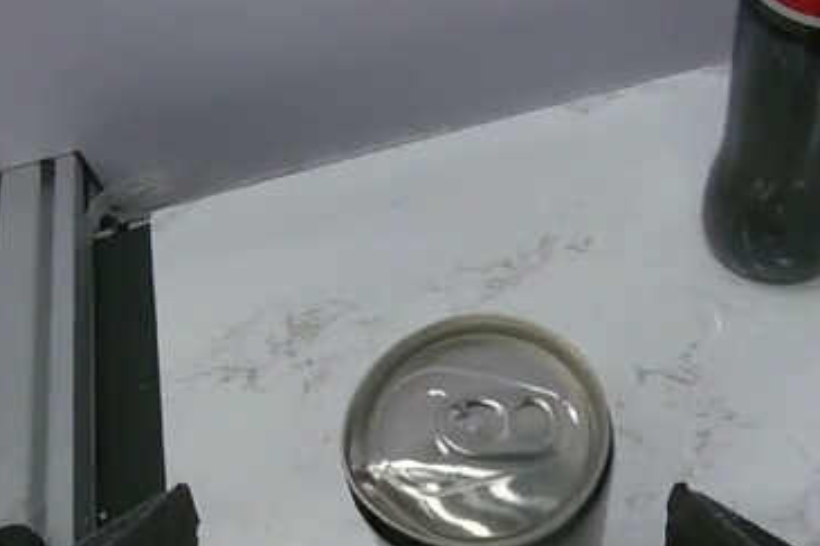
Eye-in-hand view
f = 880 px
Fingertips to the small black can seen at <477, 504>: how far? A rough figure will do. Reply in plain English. The fingertips are 25 millimeters from the small black can seen at <477, 504>.
